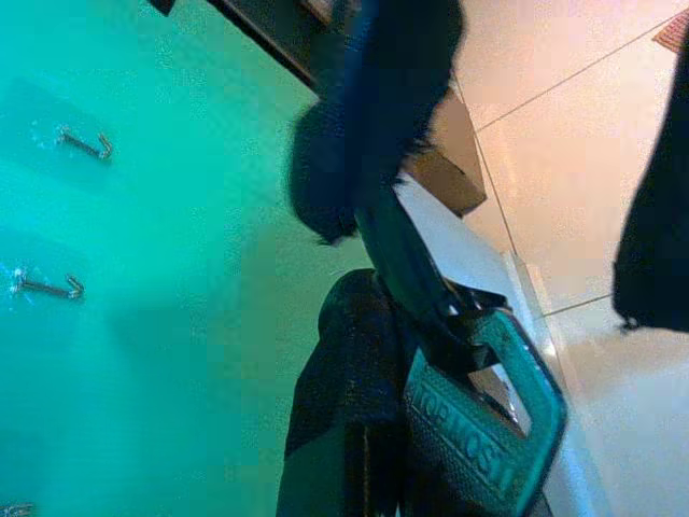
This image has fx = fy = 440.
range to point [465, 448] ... 5.7 centimetres
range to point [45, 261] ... 20.3 centimetres
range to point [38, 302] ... 19.4 centimetres
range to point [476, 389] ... 5.9 centimetres
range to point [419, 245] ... 7.3 centimetres
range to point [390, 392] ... 6.3 centimetres
